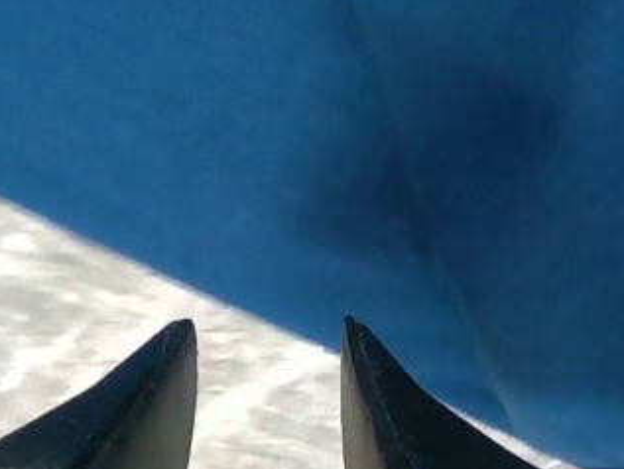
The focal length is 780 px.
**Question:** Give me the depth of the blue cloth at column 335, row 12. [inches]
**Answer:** Roughly 5 in from the viewpoint.

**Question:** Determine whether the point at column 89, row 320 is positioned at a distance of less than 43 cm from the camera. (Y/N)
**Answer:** Y

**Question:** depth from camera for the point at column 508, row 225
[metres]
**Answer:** It's about 0.16 m away.

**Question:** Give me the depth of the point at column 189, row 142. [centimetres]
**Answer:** Around 17 cm.

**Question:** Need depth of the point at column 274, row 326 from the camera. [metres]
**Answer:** 0.20 m from the camera.

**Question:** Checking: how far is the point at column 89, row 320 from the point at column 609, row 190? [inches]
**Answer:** Roughly 6 in.

